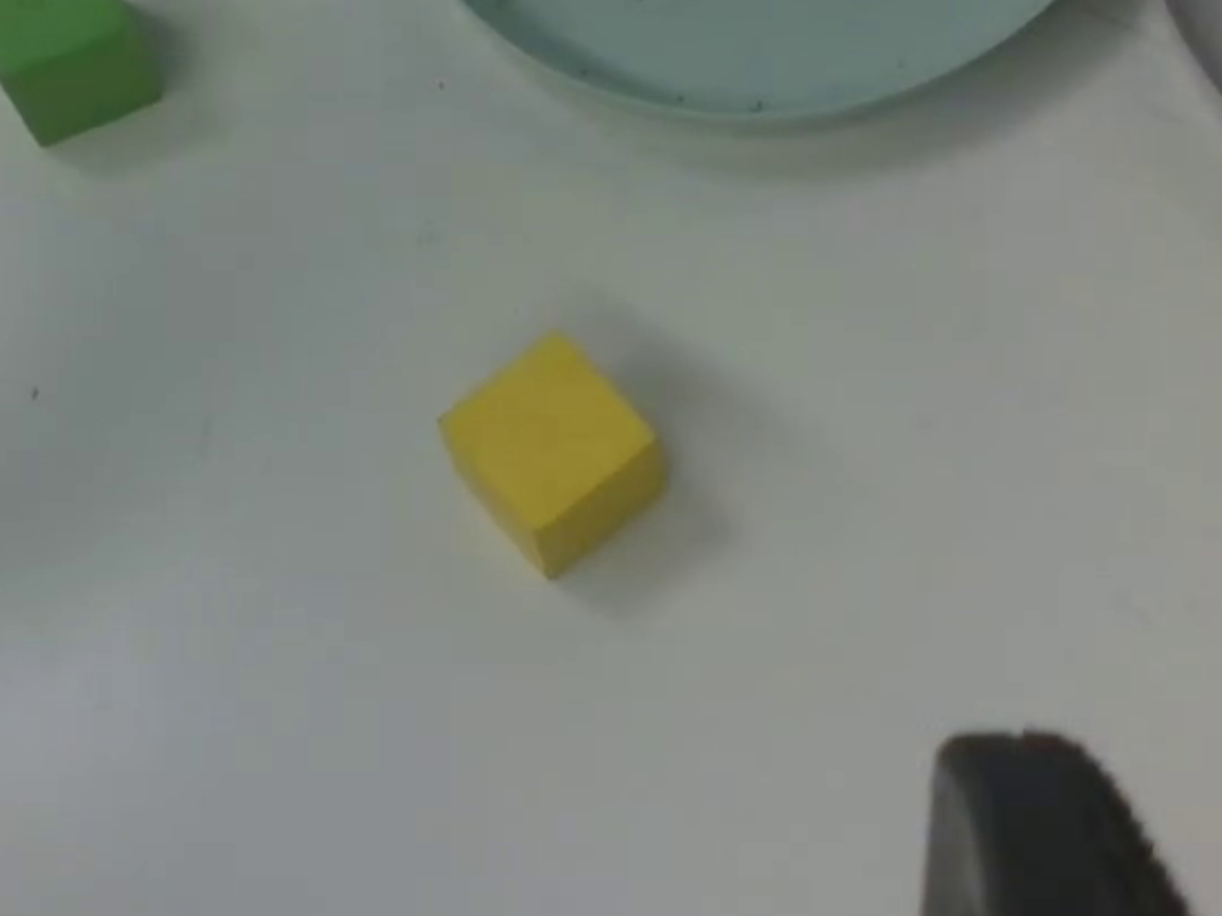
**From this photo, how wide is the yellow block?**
about 0.037 m

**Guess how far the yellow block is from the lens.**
about 0.435 m

